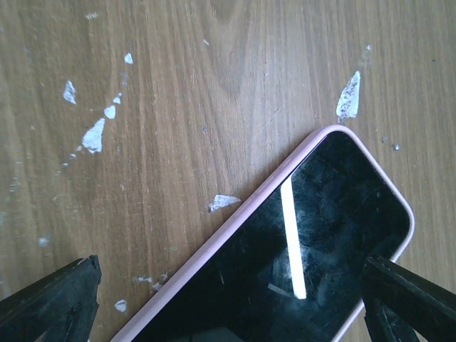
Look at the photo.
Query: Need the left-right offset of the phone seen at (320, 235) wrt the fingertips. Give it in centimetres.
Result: right by 4.2 centimetres
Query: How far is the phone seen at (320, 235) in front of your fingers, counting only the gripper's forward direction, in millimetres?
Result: approximately 32 millimetres
